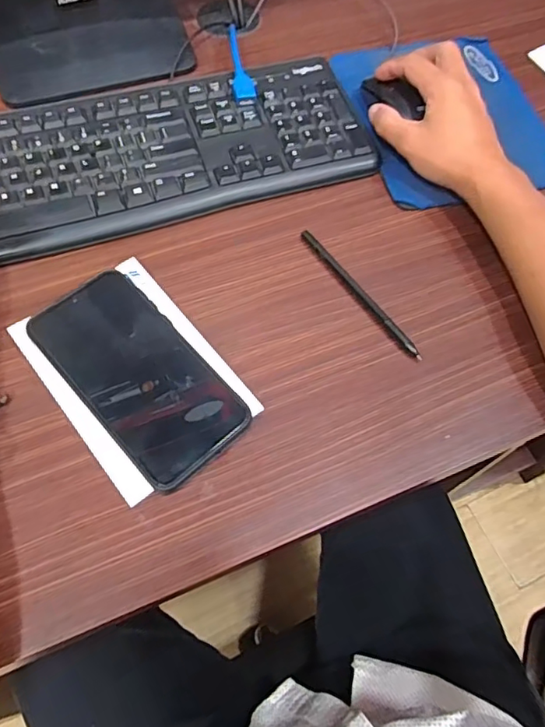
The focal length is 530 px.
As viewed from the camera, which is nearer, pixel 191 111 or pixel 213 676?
pixel 191 111

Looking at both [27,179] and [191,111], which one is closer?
[27,179]

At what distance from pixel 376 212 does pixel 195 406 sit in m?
0.234

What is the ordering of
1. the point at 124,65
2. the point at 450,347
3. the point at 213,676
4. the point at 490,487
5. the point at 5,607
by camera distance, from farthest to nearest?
1. the point at 490,487
2. the point at 213,676
3. the point at 124,65
4. the point at 450,347
5. the point at 5,607

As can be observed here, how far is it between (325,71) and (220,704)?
25.73 inches

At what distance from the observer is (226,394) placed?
14.20 inches

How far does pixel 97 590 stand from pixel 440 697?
356 mm

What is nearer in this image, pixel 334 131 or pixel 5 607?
pixel 5 607

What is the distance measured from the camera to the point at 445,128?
42.8 centimetres

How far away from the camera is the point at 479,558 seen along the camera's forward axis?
109.7cm

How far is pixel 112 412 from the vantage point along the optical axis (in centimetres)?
34.9

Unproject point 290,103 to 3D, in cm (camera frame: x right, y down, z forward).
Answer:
(1.6, -23.6, 48.5)

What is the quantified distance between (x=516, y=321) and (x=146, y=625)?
0.489 metres

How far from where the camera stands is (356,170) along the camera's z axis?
0.463m

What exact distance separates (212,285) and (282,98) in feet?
0.663

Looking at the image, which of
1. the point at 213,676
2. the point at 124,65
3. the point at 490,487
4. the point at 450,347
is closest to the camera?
the point at 450,347

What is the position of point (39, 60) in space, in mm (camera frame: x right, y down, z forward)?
(-225, -292, 515)

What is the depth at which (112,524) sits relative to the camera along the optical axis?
0.333m

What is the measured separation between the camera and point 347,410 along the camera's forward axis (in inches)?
14.78

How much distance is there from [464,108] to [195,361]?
0.296 metres

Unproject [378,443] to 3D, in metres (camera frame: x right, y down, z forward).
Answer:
(0.073, 0.055, 0.367)

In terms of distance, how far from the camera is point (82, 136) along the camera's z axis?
17.87 inches

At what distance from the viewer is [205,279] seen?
41.8 cm
